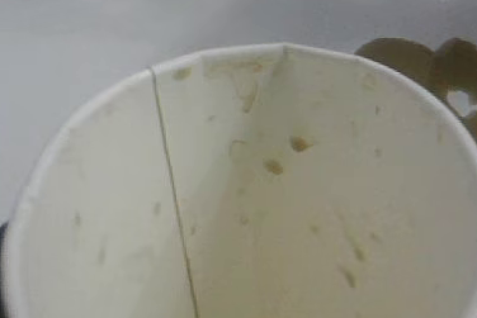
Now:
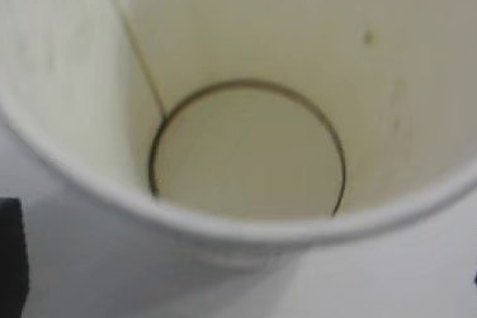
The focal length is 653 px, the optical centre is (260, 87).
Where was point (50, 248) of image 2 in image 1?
out of view
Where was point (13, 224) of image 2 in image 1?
on the gripper
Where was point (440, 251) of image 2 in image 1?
out of view
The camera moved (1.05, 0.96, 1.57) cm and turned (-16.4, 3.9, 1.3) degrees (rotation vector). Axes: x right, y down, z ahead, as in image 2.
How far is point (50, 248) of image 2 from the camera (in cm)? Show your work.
Same point in image 1: out of view, so can't triangulate
Estimated depth ≈ 21.3 cm
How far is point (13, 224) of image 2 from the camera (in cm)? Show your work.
Same point in image 1: it moves with the camera, so can't triangulate
Estimated depth ≈ 11.6 cm
